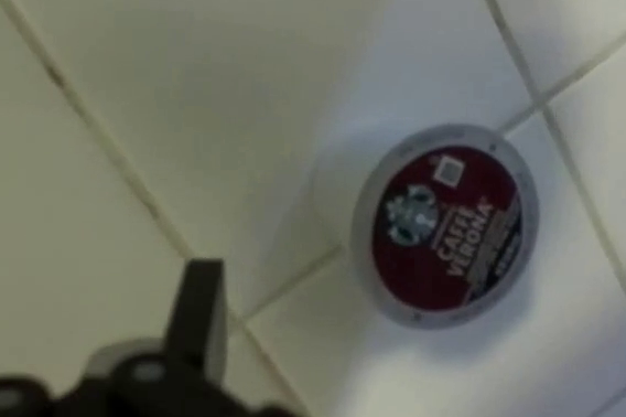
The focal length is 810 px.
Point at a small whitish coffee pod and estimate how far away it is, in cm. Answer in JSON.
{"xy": [425, 198], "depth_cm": 18.8}
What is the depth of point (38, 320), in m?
0.212
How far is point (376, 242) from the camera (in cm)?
18.7
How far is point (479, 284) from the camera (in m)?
0.198
